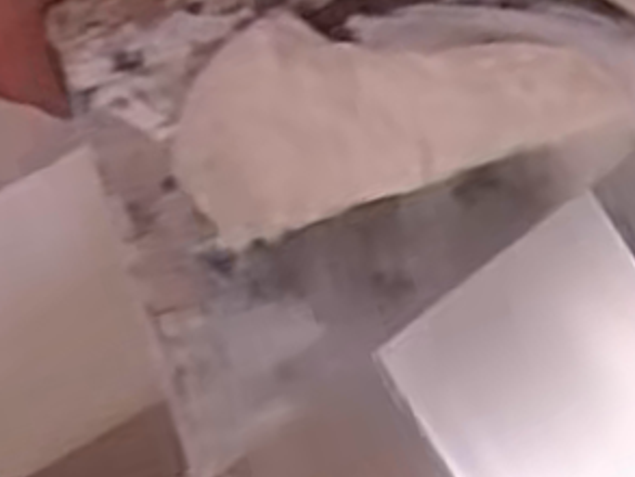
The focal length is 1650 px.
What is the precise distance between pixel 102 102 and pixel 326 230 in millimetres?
56

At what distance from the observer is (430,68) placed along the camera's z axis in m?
0.352

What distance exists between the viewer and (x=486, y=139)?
35.3cm

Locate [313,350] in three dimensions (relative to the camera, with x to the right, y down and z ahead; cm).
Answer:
(-0.1, 2.3, 34.6)

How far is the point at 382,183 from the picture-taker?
0.348 metres

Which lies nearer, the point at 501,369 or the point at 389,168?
the point at 389,168

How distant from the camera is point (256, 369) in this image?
0.345 meters

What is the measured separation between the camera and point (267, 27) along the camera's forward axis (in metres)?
0.356

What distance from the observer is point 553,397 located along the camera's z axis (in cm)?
137.6

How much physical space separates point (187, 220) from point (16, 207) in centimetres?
144.5

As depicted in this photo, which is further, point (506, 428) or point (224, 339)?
point (506, 428)

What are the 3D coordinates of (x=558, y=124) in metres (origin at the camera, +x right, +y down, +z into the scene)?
(0.053, -0.025, 0.360)

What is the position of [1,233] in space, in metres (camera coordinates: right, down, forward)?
(-0.336, -0.005, 1.772)

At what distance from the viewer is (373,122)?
34.4 centimetres

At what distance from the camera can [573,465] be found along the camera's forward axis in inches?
54.60

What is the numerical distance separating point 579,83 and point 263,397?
97mm

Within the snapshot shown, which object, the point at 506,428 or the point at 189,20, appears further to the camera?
the point at 506,428

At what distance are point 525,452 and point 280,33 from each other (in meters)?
1.076

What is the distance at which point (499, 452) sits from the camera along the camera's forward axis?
4.578ft

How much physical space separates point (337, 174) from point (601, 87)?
6.3cm

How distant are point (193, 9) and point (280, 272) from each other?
63 millimetres
